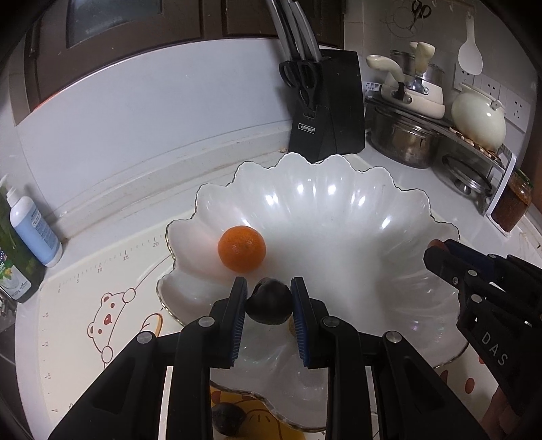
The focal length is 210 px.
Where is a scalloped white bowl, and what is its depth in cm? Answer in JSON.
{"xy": [339, 190], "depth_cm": 26.0}
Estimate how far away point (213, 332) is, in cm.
7.2
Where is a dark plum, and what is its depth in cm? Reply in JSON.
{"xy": [269, 300], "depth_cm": 10.4}
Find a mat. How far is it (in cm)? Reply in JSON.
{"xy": [102, 291], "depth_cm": 19.6}
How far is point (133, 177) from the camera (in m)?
0.30
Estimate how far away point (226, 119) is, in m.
0.35
